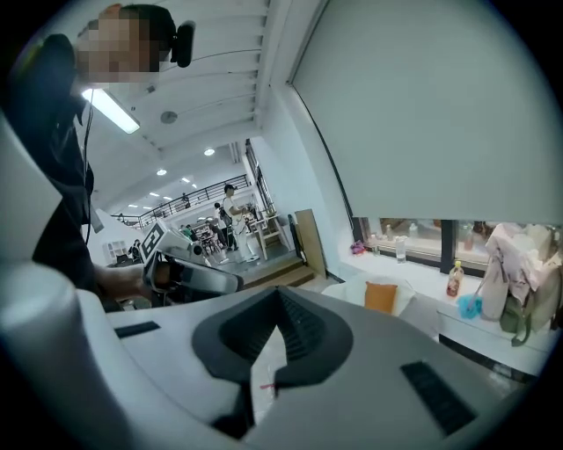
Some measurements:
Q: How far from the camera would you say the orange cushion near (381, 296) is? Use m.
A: It's 0.61 metres away.
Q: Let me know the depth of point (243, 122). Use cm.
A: About 219 centimetres from the camera.
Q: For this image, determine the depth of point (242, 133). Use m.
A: It's roughly 2.21 metres from the lens.
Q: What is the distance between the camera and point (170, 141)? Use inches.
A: 71 inches.
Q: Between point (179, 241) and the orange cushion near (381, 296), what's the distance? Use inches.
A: Looks like 38 inches.
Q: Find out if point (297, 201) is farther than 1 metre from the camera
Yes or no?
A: yes
